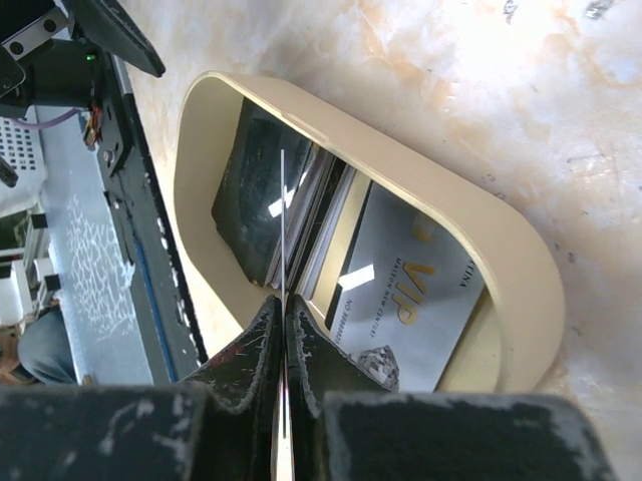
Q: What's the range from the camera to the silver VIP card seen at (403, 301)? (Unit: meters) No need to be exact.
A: 0.16
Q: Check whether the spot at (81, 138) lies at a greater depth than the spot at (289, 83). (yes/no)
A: yes
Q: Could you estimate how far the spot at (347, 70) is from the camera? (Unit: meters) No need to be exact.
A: 0.19
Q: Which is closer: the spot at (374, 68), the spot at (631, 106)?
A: spot at (631, 106)
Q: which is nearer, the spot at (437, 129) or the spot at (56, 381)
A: spot at (437, 129)
